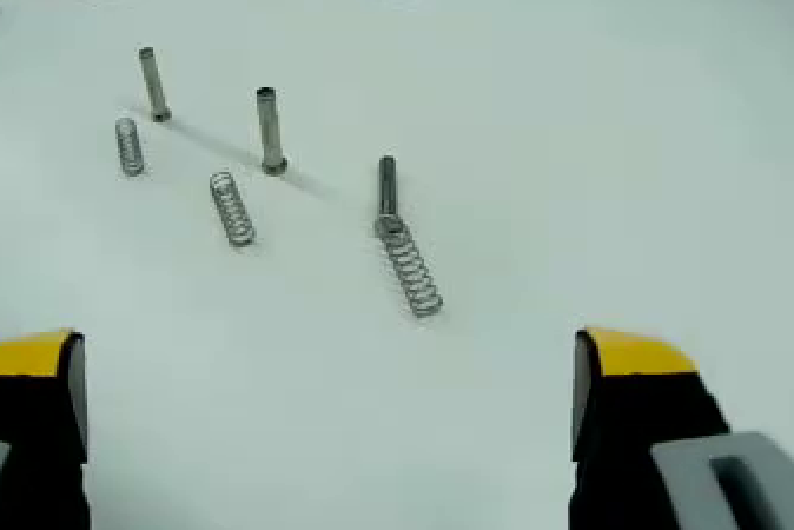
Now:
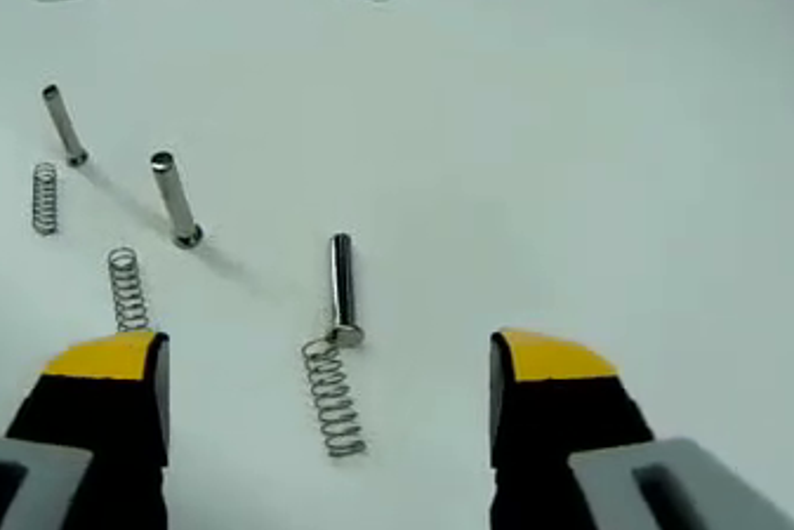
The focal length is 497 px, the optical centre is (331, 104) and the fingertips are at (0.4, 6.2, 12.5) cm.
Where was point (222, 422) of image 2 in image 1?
[318, 305]
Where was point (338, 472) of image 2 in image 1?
[419, 326]
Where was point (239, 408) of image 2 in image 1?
[334, 289]
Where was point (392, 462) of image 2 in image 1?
[464, 324]
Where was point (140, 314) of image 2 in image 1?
[247, 225]
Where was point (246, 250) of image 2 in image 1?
[331, 176]
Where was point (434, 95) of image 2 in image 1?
[463, 67]
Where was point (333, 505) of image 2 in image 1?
[419, 355]
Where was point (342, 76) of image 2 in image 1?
[385, 53]
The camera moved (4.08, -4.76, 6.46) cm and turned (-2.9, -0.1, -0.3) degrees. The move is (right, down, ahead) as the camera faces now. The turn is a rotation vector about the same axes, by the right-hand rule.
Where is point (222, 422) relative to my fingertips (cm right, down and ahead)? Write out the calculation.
In image 1: (318, 305)
Lens distortion: too large to triangulate
Depth by eye ≈ 17.3 cm
Right of the camera ≈ -4.5 cm
Down from the camera ≈ 13.3 cm
Offset = (right, down, depth) − fingertips = (-4.5, 13.3, 17.3) − (0.4, 6.2, 12.5) = (-4.9, 7.1, 4.8) cm
Between the fingers? no
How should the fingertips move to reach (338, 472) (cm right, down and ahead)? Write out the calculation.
In image 1: (419, 326)
Lens distortion: too large to triangulate
Depth by eye ≈ 15.6 cm
Right of the camera ≈ 0.3 cm
Down from the camera ≈ 14.5 cm
Offset = (right, down, depth) − fingertips = (0.3, 14.5, 15.6) − (0.4, 6.2, 12.5) = (-0.1, 8.3, 3.1) cm
Between the fingers? no
